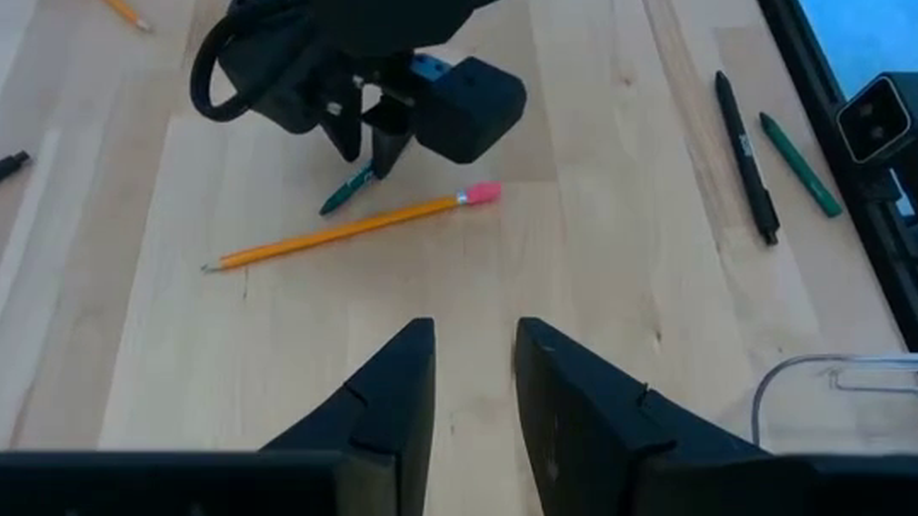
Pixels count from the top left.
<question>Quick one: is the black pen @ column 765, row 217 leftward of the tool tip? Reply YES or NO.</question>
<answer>NO</answer>
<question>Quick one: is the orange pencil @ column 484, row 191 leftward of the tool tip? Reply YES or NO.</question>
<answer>NO</answer>
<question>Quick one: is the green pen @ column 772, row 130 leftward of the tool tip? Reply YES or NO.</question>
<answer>NO</answer>
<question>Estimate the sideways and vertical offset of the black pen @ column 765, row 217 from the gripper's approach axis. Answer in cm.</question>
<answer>right 21.1 cm, down 4.1 cm</answer>
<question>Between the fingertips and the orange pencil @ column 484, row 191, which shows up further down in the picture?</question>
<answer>the fingertips</answer>
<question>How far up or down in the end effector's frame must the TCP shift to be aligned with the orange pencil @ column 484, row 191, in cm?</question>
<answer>down 2.9 cm</answer>
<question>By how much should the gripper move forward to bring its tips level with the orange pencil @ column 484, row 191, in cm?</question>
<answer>26.8 cm</answer>
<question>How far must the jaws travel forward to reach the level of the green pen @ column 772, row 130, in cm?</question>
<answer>30.1 cm</answer>
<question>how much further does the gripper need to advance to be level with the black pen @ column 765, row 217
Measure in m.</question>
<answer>0.248 m</answer>
